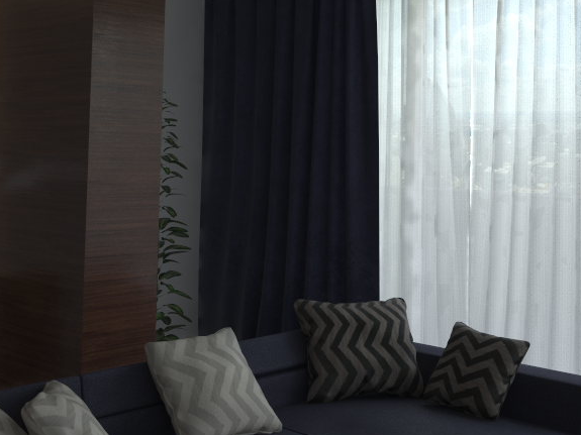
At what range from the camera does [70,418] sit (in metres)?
3.09

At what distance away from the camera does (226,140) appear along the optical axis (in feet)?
20.5

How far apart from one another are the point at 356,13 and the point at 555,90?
1.40 metres

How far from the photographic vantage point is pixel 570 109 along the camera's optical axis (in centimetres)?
455

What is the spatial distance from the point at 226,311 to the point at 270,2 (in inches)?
84.0

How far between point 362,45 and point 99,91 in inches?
67.0

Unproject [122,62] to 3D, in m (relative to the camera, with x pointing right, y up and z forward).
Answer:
(-0.88, 0.81, 4.63)

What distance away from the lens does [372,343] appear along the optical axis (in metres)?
4.32

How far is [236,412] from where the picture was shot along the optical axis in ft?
12.0

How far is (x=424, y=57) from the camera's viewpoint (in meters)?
5.10

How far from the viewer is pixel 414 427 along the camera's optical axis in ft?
12.5

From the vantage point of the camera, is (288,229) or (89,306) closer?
(89,306)

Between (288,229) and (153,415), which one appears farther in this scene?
(288,229)

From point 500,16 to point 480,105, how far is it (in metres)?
0.50

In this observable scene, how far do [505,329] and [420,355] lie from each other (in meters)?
0.64

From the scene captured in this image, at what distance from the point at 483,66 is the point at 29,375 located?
2966 mm

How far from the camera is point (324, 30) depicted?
5528 mm

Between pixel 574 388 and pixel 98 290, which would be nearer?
pixel 574 388

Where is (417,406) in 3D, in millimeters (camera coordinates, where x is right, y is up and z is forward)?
(580, -849, 4176)

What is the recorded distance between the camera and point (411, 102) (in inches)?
204

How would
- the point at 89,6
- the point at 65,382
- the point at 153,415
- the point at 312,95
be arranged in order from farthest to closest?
1. the point at 312,95
2. the point at 89,6
3. the point at 153,415
4. the point at 65,382

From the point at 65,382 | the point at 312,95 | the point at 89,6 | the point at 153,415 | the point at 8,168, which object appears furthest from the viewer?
the point at 312,95

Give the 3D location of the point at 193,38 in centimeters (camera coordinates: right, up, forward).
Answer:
(-69, 127, 627)
